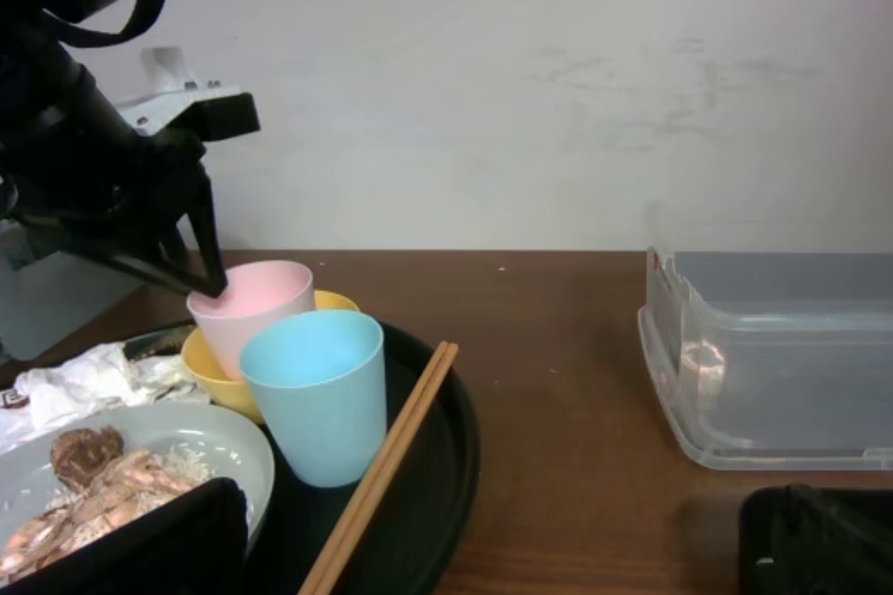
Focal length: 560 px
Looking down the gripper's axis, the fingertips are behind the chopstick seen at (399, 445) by 189 millimetres.
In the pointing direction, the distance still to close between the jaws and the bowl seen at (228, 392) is 224 millimetres.
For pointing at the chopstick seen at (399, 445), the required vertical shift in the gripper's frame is down.
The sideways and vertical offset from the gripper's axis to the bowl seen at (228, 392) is 178 millimetres to the left and 125 millimetres down.
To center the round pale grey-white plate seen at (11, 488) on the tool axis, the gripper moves 290 millimetres to the left and 159 millimetres down.
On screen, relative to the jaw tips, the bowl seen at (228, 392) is higher.
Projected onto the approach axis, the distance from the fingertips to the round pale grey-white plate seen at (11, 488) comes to 174 millimetres.
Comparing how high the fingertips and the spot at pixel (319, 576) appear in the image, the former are higher.
